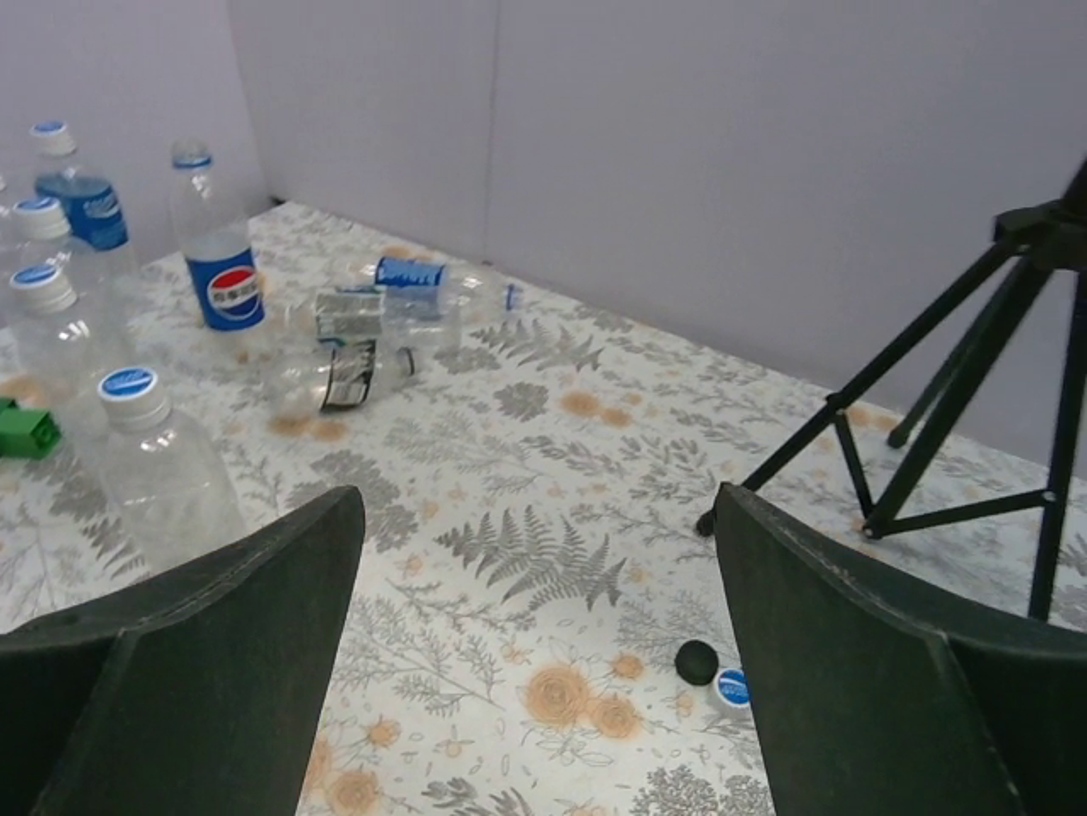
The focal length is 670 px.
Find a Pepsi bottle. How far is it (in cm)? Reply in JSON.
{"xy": [206, 211], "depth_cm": 57.7}
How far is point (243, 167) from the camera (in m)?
0.991
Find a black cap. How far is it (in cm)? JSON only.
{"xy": [697, 658], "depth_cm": 47.3}
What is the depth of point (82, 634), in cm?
6.7
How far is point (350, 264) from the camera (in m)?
0.814
